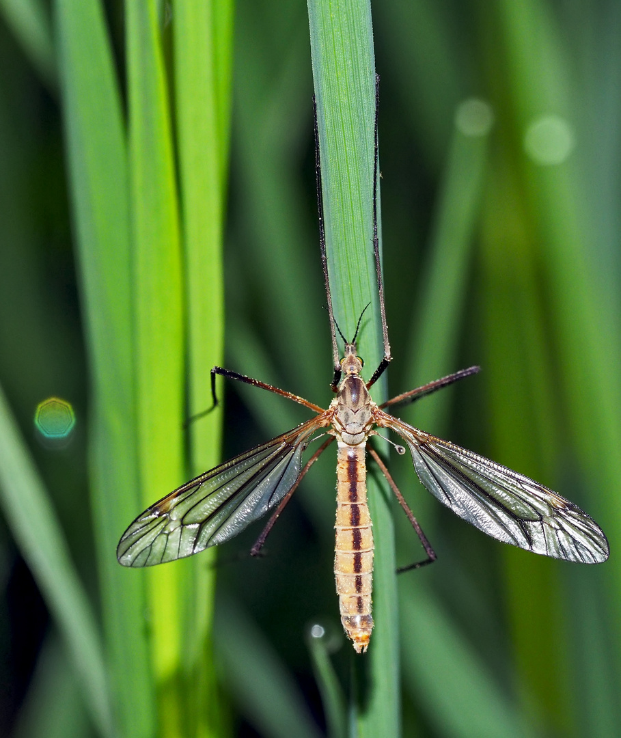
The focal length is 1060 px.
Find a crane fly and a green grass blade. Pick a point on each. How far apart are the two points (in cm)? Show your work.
Crane fly: pixel (351, 431), depth ≈ 8.1 cm
Green grass blade: pixel (450, 261), depth ≈ 8.5 cm
Difference in the image plane ≈ 1.6 cm
Depth difference = 8.5 − 8.1 = 0.4 cm
Straight-line distance = √(difference in the image plane² + depth difference²) = √(1.6² + 0.4²) = 1.6 cm
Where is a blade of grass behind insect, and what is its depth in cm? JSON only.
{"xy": [156, 335], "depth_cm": 6.4}
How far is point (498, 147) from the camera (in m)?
0.098
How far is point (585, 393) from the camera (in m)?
0.078
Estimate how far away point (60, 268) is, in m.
0.108
